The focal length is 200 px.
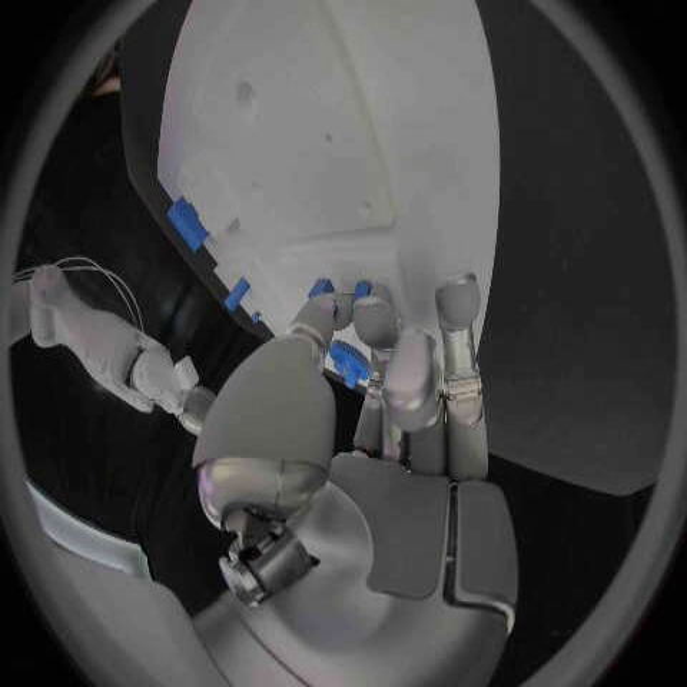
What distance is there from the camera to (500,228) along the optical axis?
2.51 inches

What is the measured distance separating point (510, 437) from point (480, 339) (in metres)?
0.17

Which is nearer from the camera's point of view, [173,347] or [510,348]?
[510,348]

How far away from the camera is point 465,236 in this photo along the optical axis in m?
0.07

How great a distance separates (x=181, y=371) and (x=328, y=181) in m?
0.34

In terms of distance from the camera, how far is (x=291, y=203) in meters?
0.10

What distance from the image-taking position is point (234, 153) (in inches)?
3.62

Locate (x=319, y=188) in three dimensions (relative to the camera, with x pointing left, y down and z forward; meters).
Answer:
(0.014, -0.064, 0.087)

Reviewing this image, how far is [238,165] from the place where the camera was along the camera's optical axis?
0.10 meters

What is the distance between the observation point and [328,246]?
120mm

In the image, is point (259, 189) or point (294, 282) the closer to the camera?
point (259, 189)

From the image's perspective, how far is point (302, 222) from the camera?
0.367 ft

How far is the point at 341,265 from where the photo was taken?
0.406 ft

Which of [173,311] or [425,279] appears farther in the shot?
[173,311]

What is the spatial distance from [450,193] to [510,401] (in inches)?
6.59

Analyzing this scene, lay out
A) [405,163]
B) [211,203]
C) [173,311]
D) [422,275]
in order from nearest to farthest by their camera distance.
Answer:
[405,163] → [422,275] → [211,203] → [173,311]

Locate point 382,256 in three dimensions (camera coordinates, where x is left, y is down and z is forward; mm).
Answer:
(-20, -39, 102)

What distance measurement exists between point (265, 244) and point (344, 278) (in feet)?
0.28

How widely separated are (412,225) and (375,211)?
0.02 metres

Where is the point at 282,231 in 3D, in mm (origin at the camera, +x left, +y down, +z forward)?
(47, -67, 130)

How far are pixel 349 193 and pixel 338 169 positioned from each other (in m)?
0.01

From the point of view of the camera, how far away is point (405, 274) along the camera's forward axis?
106mm

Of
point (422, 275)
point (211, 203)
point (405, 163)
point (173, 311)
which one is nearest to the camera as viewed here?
point (405, 163)
